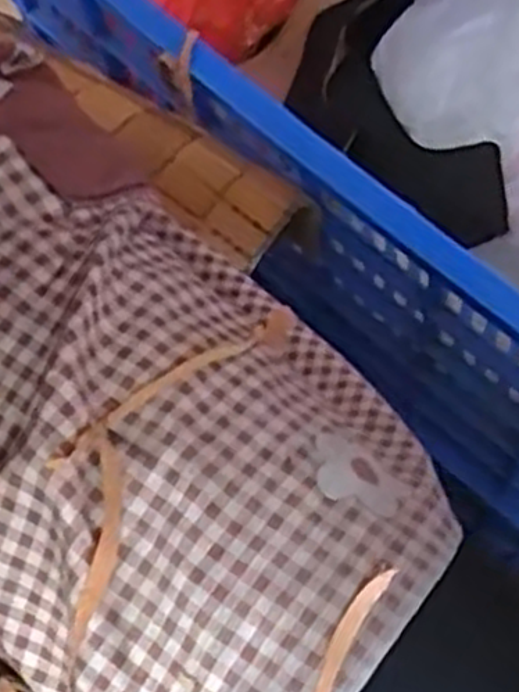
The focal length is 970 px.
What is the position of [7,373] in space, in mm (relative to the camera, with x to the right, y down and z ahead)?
(-85, 11, 343)

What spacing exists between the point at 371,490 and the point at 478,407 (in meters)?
0.352

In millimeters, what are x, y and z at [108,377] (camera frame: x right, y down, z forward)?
(-50, 12, 335)

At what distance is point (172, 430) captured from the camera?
317mm

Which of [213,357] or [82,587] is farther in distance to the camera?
[213,357]

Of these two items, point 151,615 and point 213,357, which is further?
point 213,357

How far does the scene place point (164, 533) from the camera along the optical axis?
30.1cm

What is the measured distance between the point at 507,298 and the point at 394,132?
29.8 centimetres

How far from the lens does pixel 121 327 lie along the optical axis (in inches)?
13.80

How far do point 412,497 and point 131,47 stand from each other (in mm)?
434

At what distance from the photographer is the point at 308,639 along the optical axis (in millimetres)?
275

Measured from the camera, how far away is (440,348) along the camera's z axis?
2.076 feet

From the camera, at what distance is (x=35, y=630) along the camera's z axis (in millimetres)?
324

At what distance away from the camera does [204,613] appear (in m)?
0.287

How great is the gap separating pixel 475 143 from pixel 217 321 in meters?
0.394

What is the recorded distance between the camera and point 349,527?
0.974 ft

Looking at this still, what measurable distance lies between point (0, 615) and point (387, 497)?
0.439 ft

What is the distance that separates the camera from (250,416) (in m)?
0.328

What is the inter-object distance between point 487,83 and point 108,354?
18.28 inches

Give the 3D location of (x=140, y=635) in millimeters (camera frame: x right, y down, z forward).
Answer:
(-37, 90, 297)
